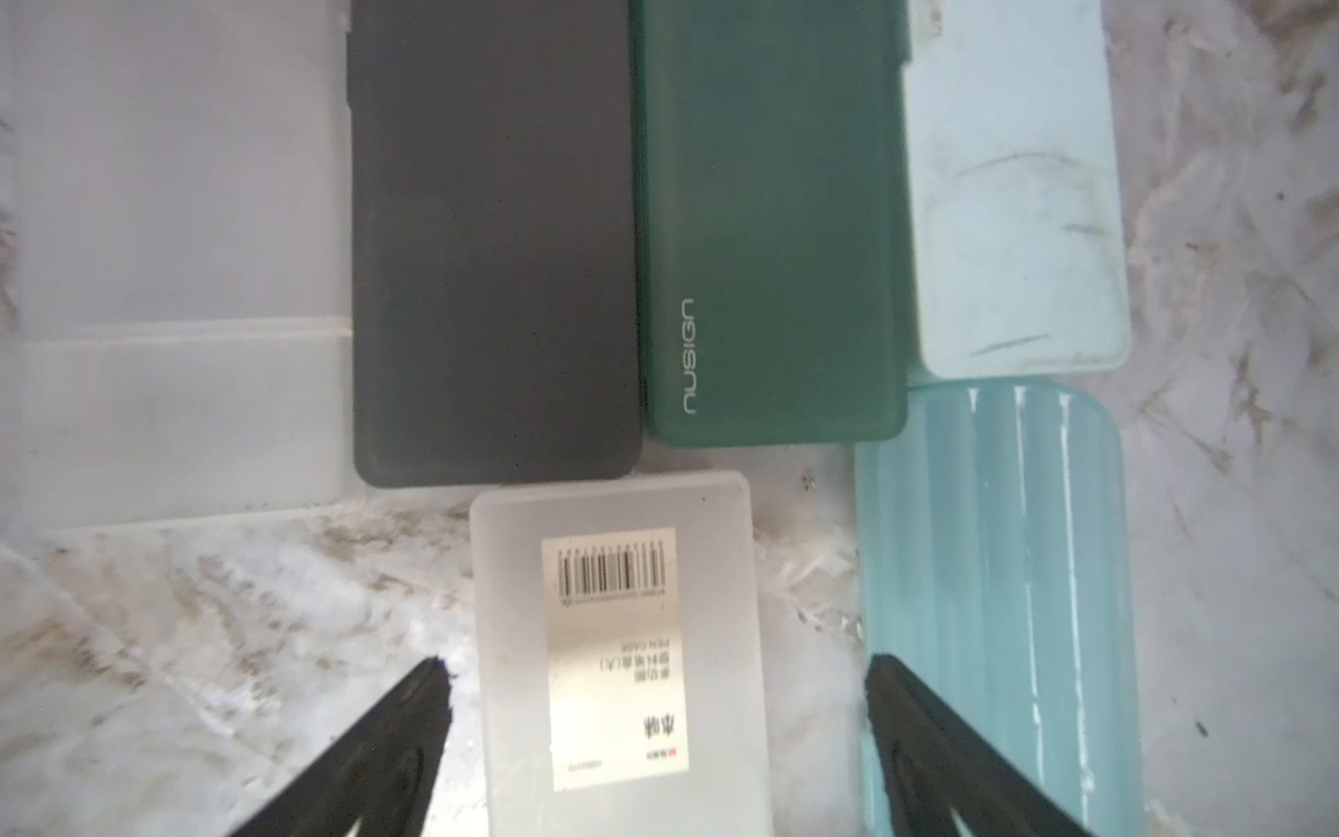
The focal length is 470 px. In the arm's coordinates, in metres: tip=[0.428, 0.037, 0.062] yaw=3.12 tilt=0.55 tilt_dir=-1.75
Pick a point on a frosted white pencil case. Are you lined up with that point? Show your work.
Frosted white pencil case: at (616, 653)
Spot straight below the gripper: (654, 640)
Gap right in the image ≈ -0.009 m
Gap up in the image ≈ -0.002 m
Image right, in the arm's axes = (cos(yaw), sin(yaw)) = (cos(3.12), sin(3.12)) = (-1.000, 0.022)
Image up, in the arm's axes = (-sin(yaw), cos(yaw)) = (-0.022, -1.000)
Move = gap right * image right + gap up * image up = -0.009 * (-1.000, 0.022) + (-0.002) * (-0.022, -1.000) = (0.009, 0.002) m
Goal = tip + move = (0.428, 0.037) + (0.009, 0.002) = (0.437, 0.039) m
Distance to move = sqrt(0.009^2 + 0.002^2) = 0.009 m
Lined up (within 0.02 m)? 0.009 < 0.02, so yes
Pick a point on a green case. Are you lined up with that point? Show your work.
Green case: at (768, 217)
Spot straight below the gripper: (654, 640)
Gap right in the image ≈ 0.028 m
Gap up in the image ≈ 0.100 m
Image right, in the arm's axes = (cos(yaw), sin(yaw)) = (cos(3.12), sin(3.12)) = (-1.000, 0.022)
Image up, in the arm's axes = (-sin(yaw), cos(yaw)) = (-0.022, -1.000)
Move = gap right * image right + gap up * image up = 0.028 * (-1.000, 0.022) + 0.100 * (-0.022, -1.000) = (-0.030, -0.099) m
Goal = tip + move = (0.428, 0.037) + (-0.030, -0.099) = (0.398, -0.062) m
Distance to move = sqrt((-0.030)^2 + (-0.099)^2) = 0.103 m
Lined up (within 0.02 m)? 0.103 >= 0.02, so no
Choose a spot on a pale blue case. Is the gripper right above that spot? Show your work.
Pale blue case: at (1015, 182)
Spot straight below the gripper: (654, 640)
Gap right in the image ≈ 0.099 m
Gap up in the image ≈ 0.113 m
Image right, in the arm's axes = (cos(yaw), sin(yaw)) = (cos(3.12), sin(3.12)) = (-1.000, 0.022)
Image up, in the arm's axes = (-sin(yaw), cos(yaw)) = (-0.022, -1.000)
Move = gap right * image right + gap up * image up = 0.099 * (-1.000, 0.022) + 0.113 * (-0.022, -1.000) = (-0.101, -0.111) m
Goal = tip + move = (0.428, 0.037) + (-0.101, -0.111) = (0.327, -0.074) m
Distance to move = sqrt((-0.101)^2 + (-0.111)^2) = 0.150 m
Lined up (within 0.02 m)? 0.150 >= 0.02, so no
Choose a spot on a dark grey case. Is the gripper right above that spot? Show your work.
Dark grey case: at (492, 253)
Spot straight below the gripper: (654, 640)
Gap right in the image ≈ -0.040 m
Gap up in the image ≈ 0.088 m
Image right, in the arm's axes = (cos(yaw), sin(yaw)) = (cos(3.12), sin(3.12)) = (-1.000, 0.022)
Image up, in the arm's axes = (-sin(yaw), cos(yaw)) = (-0.022, -1.000)
Move = gap right * image right + gap up * image up = -0.040 * (-1.000, 0.022) + 0.088 * (-0.022, -1.000) = (0.038, -0.089) m
Goal = tip + move = (0.428, 0.037) + (0.038, -0.089) = (0.466, -0.052) m
Distance to move = sqrt(0.038^2 + (-0.089)^2) = 0.097 m
Lined up (within 0.02 m)? 0.097 >= 0.02, so no
